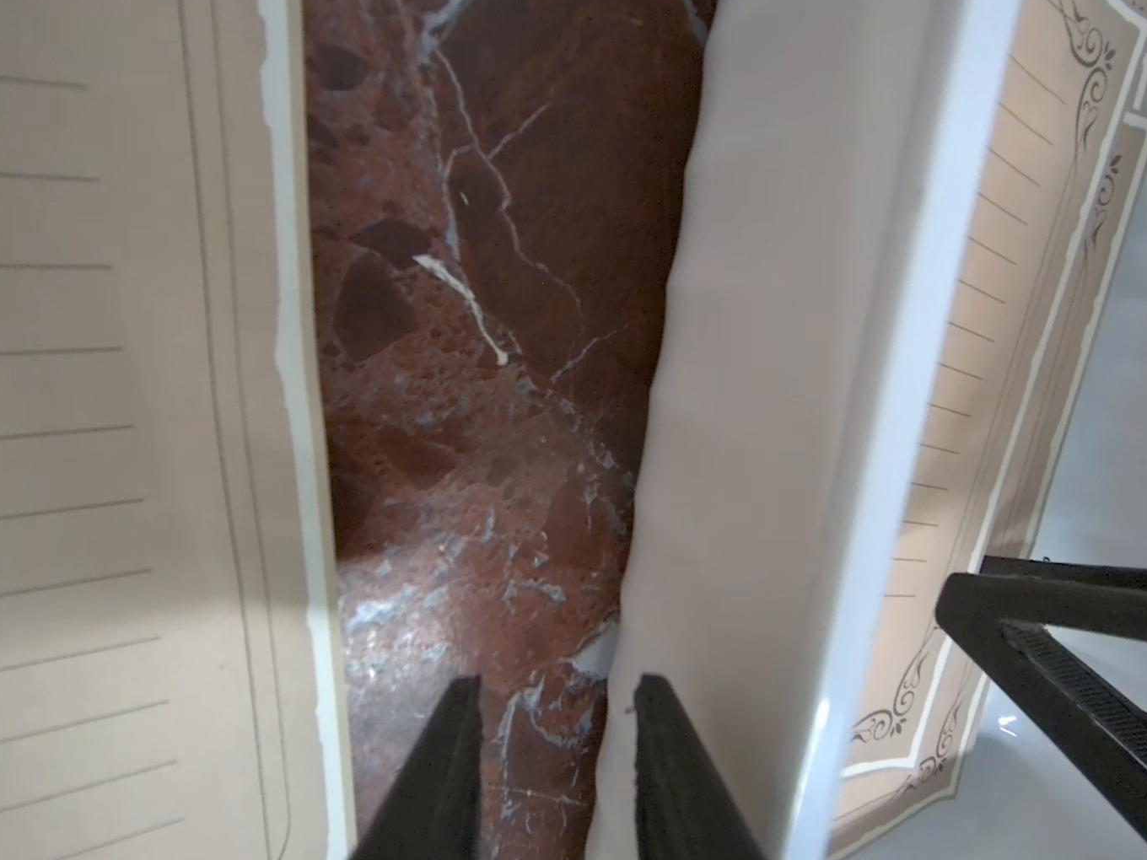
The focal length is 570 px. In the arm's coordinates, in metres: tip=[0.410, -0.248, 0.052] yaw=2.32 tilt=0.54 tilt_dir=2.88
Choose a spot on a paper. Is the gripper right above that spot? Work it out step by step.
Paper: pixel (36, 667)
Going straight down, the gripper lands at: (484, 595)
Offset right in the picture ≈ -0.077 m
Offset up in the picture ≈ 0.008 m (measured parallel to the ground, though from here the point appears below the landing spot)
Picture right, in the arm's axes = (cos(yaw), sin(yaw)) = (cos(2.32), sin(2.32)) = (-0.681, 0.732)
Picture up, in the arm's axes = (-sin(yaw), cos(yaw)) = (-0.732, -0.681)
Move = offset right × picture right + offset up × picture up = -0.077 × (-0.681, 0.732) + 0.008 × (-0.732, -0.681) = (0.047, -0.062) m
New position = tip + move = (0.410, -0.248) + (0.047, -0.062) = (0.457, -0.310) m
Length of the move = √(0.047² + (-0.062)²) = 0.078 m
Lined up (within 0.02 m)? 0.078 ≥ 0.02, so no
